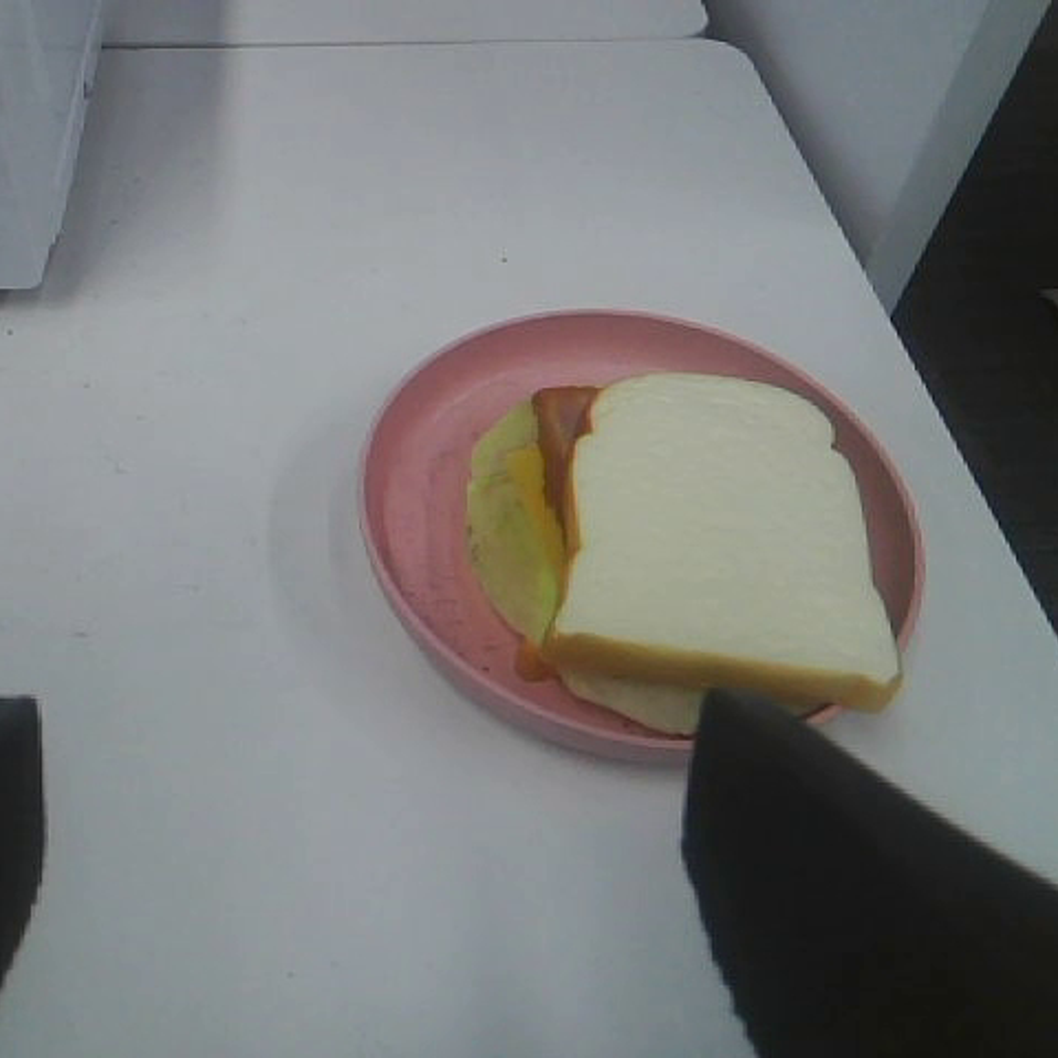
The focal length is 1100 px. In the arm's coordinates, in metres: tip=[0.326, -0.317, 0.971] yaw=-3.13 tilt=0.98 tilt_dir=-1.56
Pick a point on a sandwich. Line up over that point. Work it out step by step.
Sandwich: pixel (715, 547)
Spot straight below the gripper: below the image
Offset right in the image: about 0.126 m
Offset up in the image: about 0.154 m
Image right, in the arm's axes = (cos(yaw), sin(yaw)) = (cos(-3.13), sin(-3.13)) = (-1.000, -0.012)
Image up, in the arm's axes = (-sin(yaw), cos(yaw)) = (0.012, -1.000)
Move = offset right * image right + offset up * image up = 0.126 * (-1.000, -0.012) + 0.154 * (0.012, -1.000) = (-0.124, -0.156) m
Goal = tip + move = (0.326, -0.317) + (-0.124, -0.156) = (0.202, -0.473) m
Length of the move = sqrt((-0.124)^2 + (-0.156)^2) = 0.199 m
Lined up before the move (within 0.02 m)? 0.199 >= 0.02, so no
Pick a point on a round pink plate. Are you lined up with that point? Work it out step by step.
Round pink plate: pixel (422, 472)
Spot straight below the gripper: below the image
Offset right in the image: about 0.033 m
Offset up in the image: about 0.221 m
Image right, in the arm's axes = (cos(yaw), sin(yaw)) = (cos(-3.13), sin(-3.13)) = (-1.000, -0.012)
Image up, in the arm's axes = (-sin(yaw), cos(yaw)) = (0.012, -1.000)
Move = offset right * image right + offset up * image up = 0.033 * (-1.000, -0.012) + 0.221 * (0.012, -1.000) = (-0.030, -0.221) m
Goal = tip + move = (0.326, -0.317) + (-0.030, -0.221) = (0.296, -0.538) m
Length of the move = sqrt((-0.030)^2 + (-0.221)^2) = 0.223 m
Lined up (within 0.02 m)? 0.223 >= 0.02, so no
